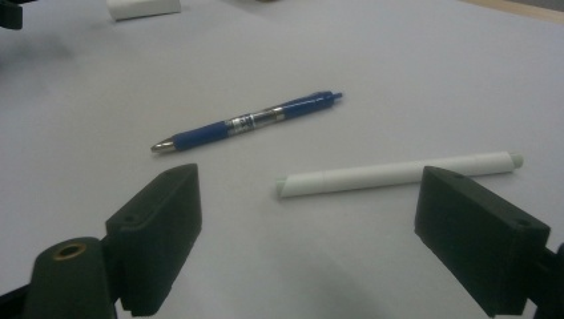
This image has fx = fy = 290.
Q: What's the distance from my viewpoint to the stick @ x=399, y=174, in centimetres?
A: The camera is 17.5 cm from the stick @ x=399, y=174.
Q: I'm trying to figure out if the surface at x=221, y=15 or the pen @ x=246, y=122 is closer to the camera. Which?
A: The pen @ x=246, y=122, it seems.
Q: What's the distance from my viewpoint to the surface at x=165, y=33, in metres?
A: The camera is 0.347 m from the surface at x=165, y=33.
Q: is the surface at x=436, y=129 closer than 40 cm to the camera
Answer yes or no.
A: yes
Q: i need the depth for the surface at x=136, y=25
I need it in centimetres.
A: 37.0 cm or so.
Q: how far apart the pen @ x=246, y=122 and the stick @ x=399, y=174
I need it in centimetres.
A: It comes to 11.0 cm.
